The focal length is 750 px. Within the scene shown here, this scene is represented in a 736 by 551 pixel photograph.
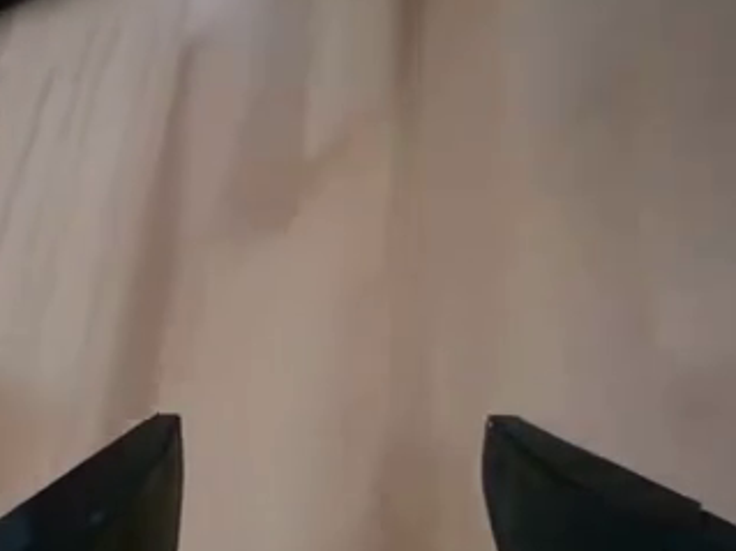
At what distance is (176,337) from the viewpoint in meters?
0.332

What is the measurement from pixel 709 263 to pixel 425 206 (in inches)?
4.16

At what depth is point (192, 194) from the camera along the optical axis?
373 mm

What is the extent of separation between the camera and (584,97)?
30.6cm

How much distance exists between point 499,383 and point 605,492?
18.1 centimetres

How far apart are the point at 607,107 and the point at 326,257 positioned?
123 millimetres

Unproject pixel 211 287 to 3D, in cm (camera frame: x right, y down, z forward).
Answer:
(-7.3, 0.5, 33.8)

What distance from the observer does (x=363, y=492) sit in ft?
0.857

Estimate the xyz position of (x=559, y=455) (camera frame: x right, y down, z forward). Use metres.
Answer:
(0.023, 0.022, 0.094)

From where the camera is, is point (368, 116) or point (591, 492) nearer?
point (591, 492)

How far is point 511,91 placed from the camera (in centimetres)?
32.2

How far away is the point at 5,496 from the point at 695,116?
0.329 meters

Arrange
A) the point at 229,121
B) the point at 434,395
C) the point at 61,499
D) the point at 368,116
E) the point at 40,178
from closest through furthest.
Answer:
1. the point at 61,499
2. the point at 434,395
3. the point at 368,116
4. the point at 229,121
5. the point at 40,178

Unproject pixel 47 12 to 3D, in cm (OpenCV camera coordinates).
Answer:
(-23.8, -19.5, 54.0)

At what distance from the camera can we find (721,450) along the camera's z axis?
22.6 centimetres

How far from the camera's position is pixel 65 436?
331 mm

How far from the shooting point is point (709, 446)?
22.7 cm

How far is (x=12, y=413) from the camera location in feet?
1.153

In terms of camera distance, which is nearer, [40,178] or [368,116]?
[368,116]

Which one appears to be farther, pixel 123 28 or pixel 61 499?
pixel 123 28

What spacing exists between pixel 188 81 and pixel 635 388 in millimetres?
295

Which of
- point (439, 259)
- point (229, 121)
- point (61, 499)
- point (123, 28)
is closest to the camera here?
point (61, 499)

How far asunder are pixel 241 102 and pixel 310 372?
168 millimetres
